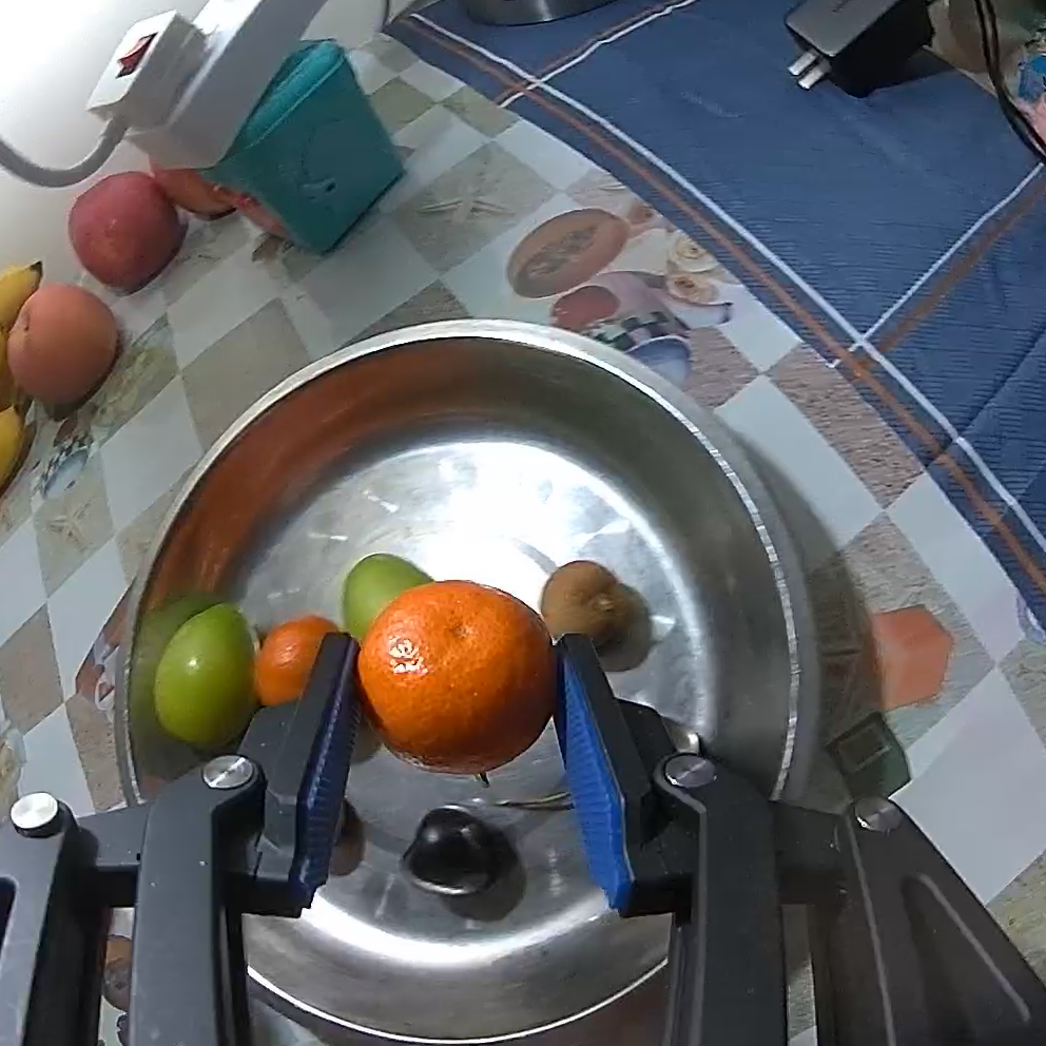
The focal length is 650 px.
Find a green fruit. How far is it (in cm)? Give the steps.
Location: (361, 591)
Edges: (342, 615), (406, 561)
Size in pixels = √((406 − 342)² + (615 − 561)²) = 84 px
Real size ≈ 2.6 cm
Distance from the camera = focal length × real size ÷ size in pixels = 650 × 2.6 ÷ 84 = 20.1 cm
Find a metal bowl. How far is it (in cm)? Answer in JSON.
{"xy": [496, 452], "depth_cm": 22.4}
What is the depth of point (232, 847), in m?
0.066
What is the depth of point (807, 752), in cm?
12.8
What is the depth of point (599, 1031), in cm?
13.5
